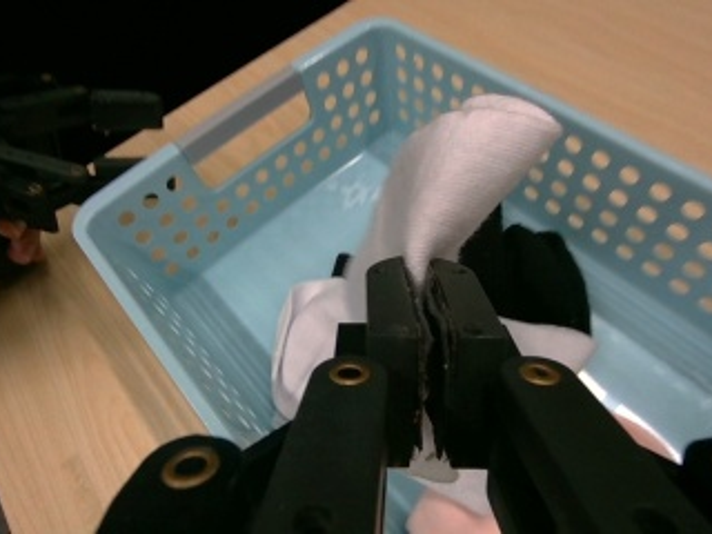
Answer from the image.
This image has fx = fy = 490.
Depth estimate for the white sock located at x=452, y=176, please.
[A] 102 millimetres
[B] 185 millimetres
[A]
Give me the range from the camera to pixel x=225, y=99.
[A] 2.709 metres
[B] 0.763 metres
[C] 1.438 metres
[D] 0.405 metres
[D]
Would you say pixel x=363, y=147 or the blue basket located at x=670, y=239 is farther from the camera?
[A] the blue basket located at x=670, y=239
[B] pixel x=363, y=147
[B]
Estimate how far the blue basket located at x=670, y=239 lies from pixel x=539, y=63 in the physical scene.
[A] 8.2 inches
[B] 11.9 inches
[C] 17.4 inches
[A]
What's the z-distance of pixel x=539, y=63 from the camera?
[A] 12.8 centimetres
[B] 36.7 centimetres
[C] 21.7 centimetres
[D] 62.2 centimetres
[B]
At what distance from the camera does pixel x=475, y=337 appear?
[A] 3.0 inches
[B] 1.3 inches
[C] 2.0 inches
[A]
